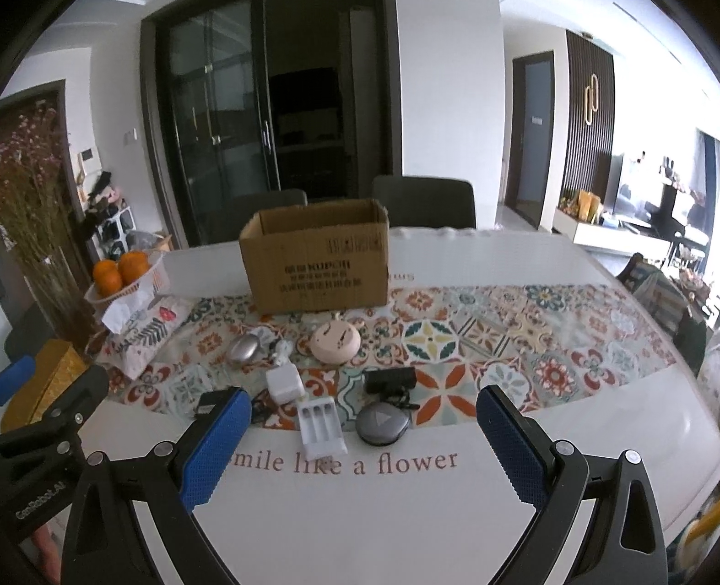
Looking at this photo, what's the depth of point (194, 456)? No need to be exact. 6 centimeters
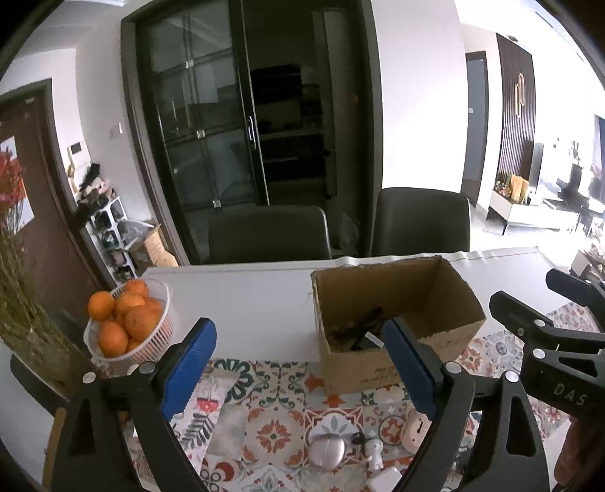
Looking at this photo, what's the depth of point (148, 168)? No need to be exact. 126 centimeters
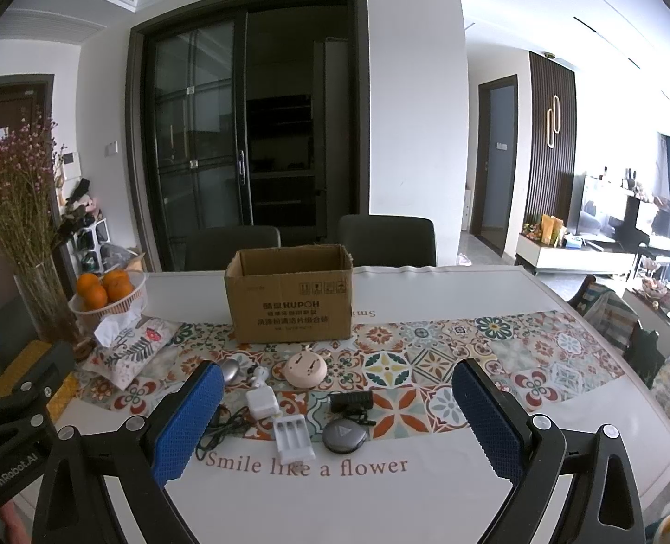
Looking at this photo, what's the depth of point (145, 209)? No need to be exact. 163 centimeters
